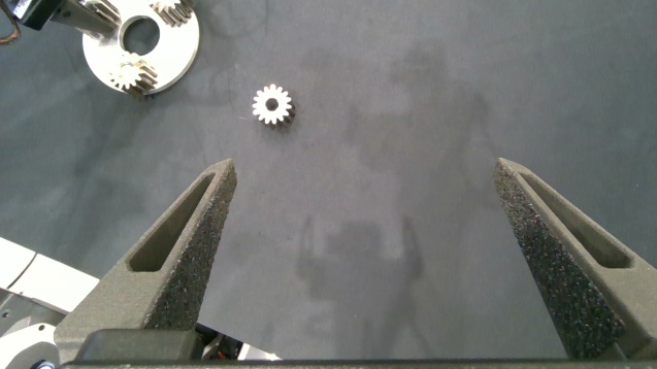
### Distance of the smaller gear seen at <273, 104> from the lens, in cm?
36.7 cm

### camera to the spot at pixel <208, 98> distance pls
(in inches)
15.3 in

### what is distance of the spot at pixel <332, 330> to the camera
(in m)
0.358 m

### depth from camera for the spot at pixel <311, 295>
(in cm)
36.3 cm

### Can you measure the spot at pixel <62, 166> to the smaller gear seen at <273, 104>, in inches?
10.4 in

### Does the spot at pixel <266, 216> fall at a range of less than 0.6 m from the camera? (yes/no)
Yes

